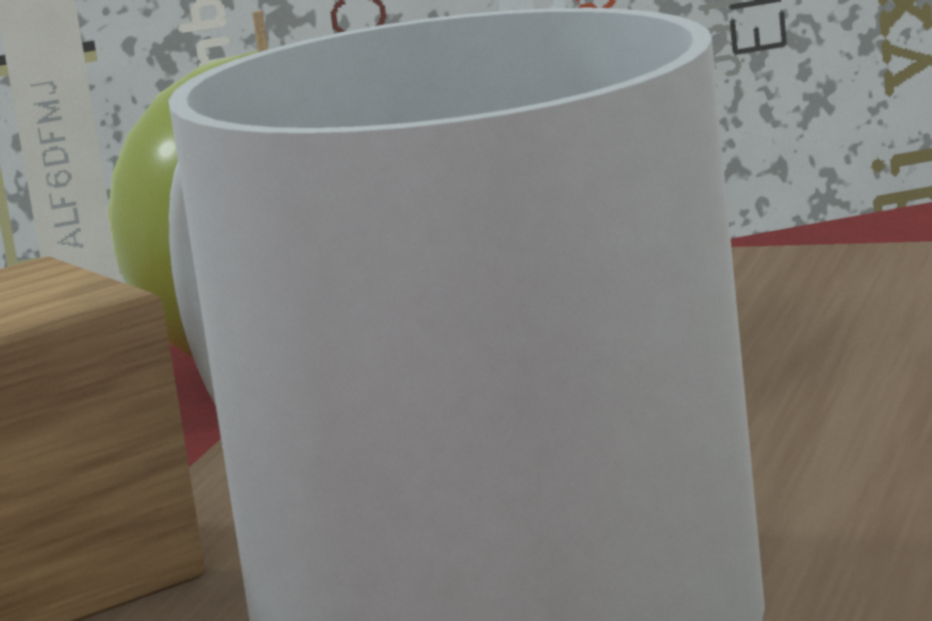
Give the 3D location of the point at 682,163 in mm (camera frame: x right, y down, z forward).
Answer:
(34, -23, 404)

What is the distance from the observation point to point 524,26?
1.524 feet

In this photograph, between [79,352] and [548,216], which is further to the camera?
[79,352]

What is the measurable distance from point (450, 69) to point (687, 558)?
4.23 inches

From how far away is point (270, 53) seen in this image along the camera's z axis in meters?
0.456

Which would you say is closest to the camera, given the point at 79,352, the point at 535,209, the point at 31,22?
the point at 535,209

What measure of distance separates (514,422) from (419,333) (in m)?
0.021

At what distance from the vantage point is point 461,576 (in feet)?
1.326

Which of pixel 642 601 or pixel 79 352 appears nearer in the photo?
pixel 642 601

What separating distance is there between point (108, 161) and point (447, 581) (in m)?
0.516

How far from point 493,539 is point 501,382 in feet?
0.085

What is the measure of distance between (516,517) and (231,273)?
0.197 feet

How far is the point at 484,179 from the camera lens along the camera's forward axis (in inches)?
15.19

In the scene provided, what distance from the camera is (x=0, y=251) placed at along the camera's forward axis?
896mm

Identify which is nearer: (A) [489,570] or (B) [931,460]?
(A) [489,570]

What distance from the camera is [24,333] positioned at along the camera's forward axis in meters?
0.464

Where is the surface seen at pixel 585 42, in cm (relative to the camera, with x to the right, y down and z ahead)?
(2.2, -4.8, 46.0)

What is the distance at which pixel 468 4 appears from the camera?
2.994 ft

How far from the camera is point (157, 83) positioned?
894 mm

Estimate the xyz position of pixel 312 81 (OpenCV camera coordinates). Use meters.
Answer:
(-0.028, -0.042, 0.463)

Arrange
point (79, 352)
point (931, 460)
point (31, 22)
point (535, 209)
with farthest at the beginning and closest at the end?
point (31, 22)
point (931, 460)
point (79, 352)
point (535, 209)

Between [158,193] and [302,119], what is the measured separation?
11.8 cm

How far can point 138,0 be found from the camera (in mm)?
885
